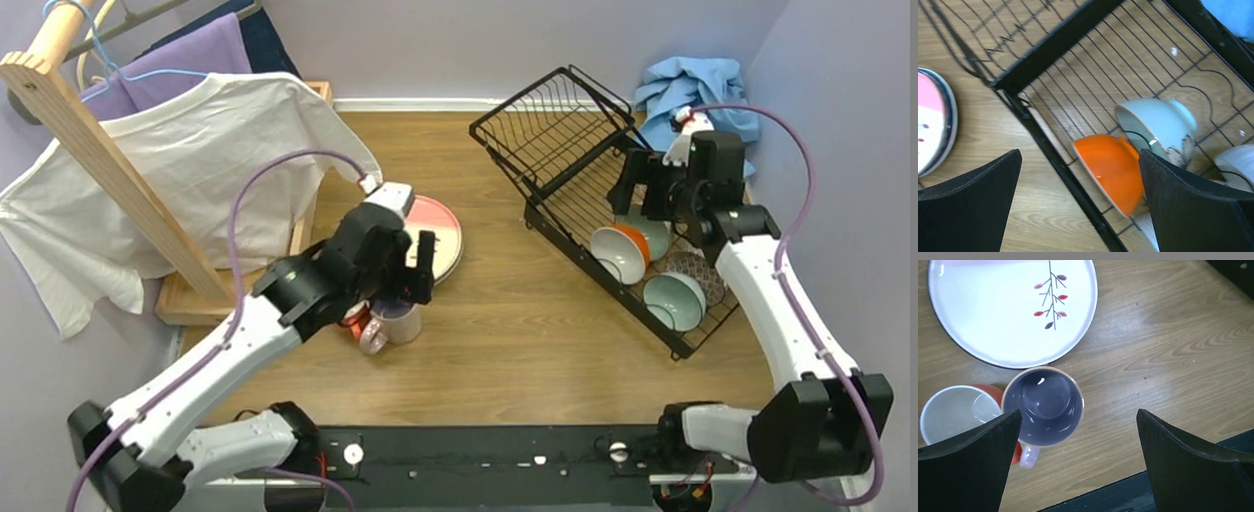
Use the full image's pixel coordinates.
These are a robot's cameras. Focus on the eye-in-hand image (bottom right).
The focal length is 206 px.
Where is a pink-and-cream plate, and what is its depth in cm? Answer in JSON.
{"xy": [1012, 308], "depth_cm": 26.9}
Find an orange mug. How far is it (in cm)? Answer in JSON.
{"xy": [957, 415], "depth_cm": 26.1}
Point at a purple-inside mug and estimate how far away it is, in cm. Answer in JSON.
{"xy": [1042, 407], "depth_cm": 32.1}
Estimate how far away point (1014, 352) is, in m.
0.270
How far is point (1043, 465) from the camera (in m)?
0.335
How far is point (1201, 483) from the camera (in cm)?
6.7
